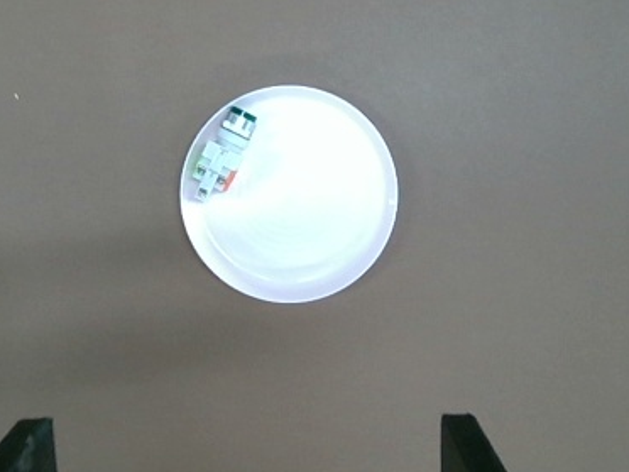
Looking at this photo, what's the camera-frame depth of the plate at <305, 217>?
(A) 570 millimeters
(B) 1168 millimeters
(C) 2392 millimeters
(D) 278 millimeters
(A)
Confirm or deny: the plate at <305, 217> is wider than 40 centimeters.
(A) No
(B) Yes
(A)
